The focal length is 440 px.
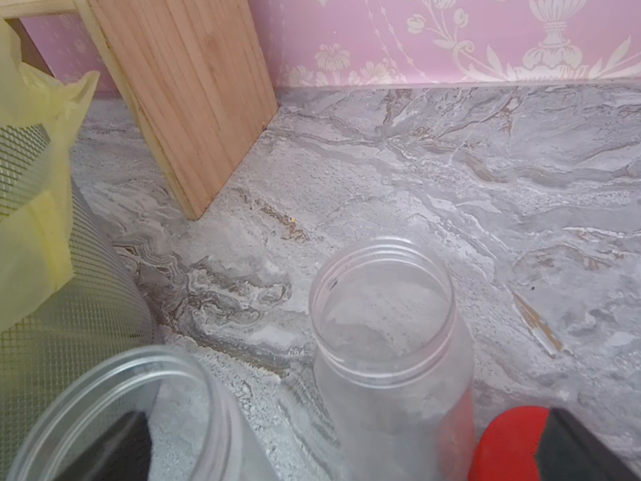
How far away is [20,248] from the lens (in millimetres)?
205

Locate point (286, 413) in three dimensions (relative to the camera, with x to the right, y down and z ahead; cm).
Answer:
(-2.1, 10.2, 30.3)

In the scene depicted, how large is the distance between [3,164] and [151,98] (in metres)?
0.200

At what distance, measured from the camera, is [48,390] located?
0.829ft

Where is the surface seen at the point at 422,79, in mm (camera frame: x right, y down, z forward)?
(137, -203, 566)

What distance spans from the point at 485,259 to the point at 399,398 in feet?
0.660

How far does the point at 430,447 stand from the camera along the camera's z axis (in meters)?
0.202

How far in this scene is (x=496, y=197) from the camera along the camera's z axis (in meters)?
0.386

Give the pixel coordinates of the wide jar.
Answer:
(186,453)

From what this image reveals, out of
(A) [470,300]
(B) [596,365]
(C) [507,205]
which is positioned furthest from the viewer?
(C) [507,205]

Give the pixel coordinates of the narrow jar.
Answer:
[390,343]

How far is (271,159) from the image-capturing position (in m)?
0.497

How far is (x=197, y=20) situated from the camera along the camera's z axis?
41.0cm

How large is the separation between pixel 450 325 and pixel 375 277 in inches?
1.67

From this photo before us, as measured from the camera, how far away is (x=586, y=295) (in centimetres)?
30.8

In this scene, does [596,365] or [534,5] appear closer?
[596,365]

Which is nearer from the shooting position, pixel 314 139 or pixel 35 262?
pixel 35 262

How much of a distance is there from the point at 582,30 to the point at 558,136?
14.7cm

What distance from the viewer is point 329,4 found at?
1.747 feet
